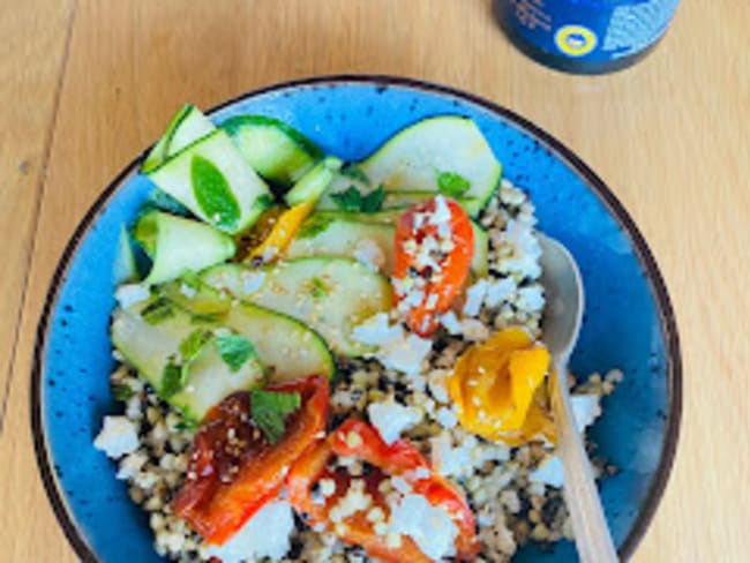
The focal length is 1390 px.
Q: Find the depth of the roasted red pepper at (245,459). Measure in centimetres.
A: ~41.5 cm.
Q: If I drew a straight line from the sliced zucchini at (208,367) to the grilled pepper strip at (375,477), how long would it be? Measure in centimetres.
A: ~6.4 cm.
Q: Would you say the fresh herb garnish at (214,193) sits under 60 cm away from the camera?
A: Yep.
Q: From where this photo was taken, how far away is the spot at pixel (564,290)? Measure in centimetres.
A: ~44.6 cm.
Q: I want to know how far the roasted yellow pepper at (503,388) is from the camera. Measure in centimetres.
A: ~41.9 cm.
Q: Guess how far the sliced zucchini at (208,367) is from the lens. Measure in centimetres.
A: ~43.4 cm.
Q: Any idea how far the spot at pixel (554,387) is from the fresh herb garnish at (214,193)? Measure in centimetres.
A: ~12.5 cm.
